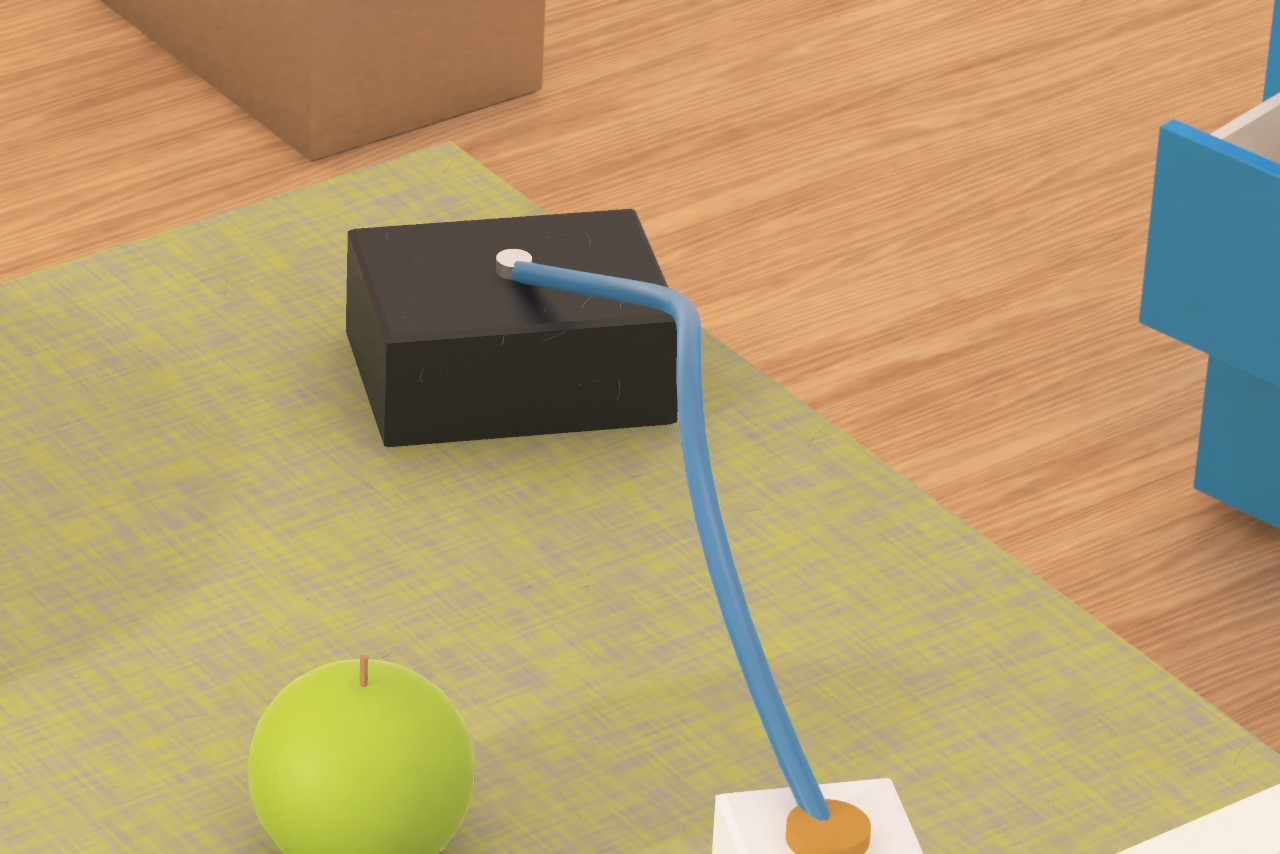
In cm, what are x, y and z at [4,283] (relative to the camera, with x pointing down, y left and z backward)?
(-5.1, 22.5, -198.6)

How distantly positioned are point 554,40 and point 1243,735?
1931 millimetres

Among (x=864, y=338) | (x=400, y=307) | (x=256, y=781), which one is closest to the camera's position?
(x=256, y=781)

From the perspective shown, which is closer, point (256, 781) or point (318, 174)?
point (256, 781)

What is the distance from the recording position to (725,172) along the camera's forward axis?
3531 millimetres

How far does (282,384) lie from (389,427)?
2.20 inches

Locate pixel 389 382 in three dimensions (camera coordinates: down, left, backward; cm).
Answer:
(-1.5, 8.5, -189.0)

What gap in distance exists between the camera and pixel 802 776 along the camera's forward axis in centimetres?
154.2

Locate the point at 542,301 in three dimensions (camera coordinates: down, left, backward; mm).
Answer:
(-43, 33, -1906)

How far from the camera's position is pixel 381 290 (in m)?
1.907

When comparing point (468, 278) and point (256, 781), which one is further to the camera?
point (468, 278)

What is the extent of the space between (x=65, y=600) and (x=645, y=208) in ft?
5.545

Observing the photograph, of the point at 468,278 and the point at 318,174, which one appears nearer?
the point at 468,278

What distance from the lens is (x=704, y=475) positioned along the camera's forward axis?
5.266 feet

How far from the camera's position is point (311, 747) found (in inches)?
65.55

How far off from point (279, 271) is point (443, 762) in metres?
0.371

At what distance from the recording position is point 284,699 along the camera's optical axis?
5.521 ft

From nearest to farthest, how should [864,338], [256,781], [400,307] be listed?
1. [256,781]
2. [400,307]
3. [864,338]

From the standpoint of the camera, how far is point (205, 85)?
3596 mm

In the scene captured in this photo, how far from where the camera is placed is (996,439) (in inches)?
129.12

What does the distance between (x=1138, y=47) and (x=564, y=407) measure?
1.836m

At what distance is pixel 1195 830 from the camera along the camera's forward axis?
4.236 ft

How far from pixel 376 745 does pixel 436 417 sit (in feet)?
0.848
